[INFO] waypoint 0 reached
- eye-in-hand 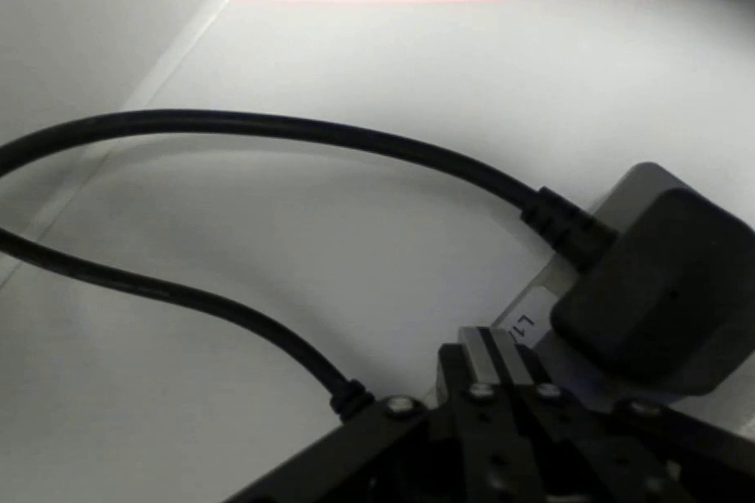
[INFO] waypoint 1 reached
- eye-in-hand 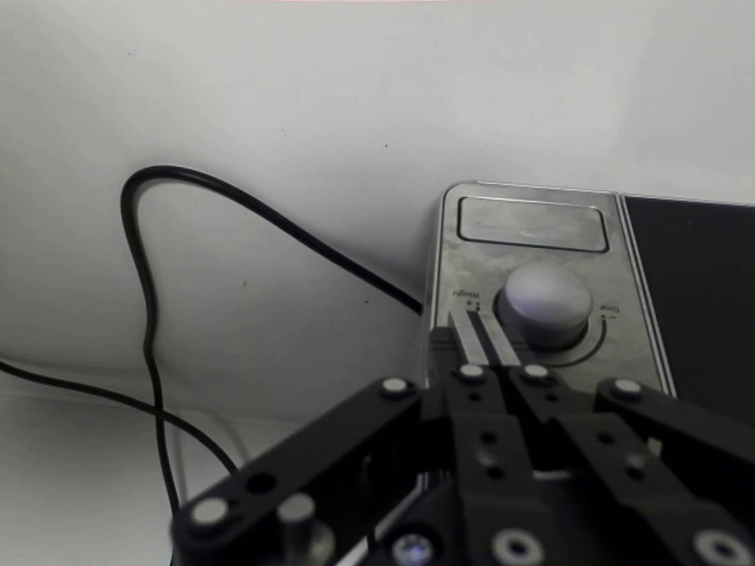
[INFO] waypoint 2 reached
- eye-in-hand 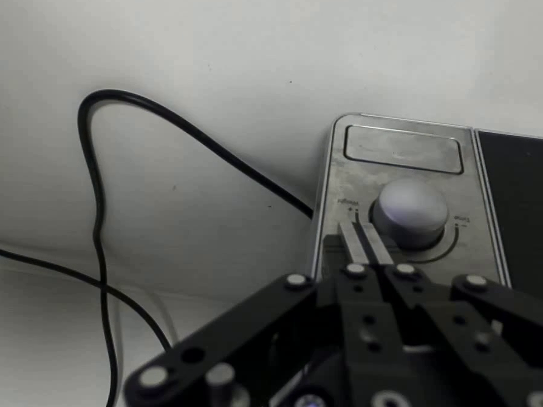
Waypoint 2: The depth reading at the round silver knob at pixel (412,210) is 17.7 centimeters.
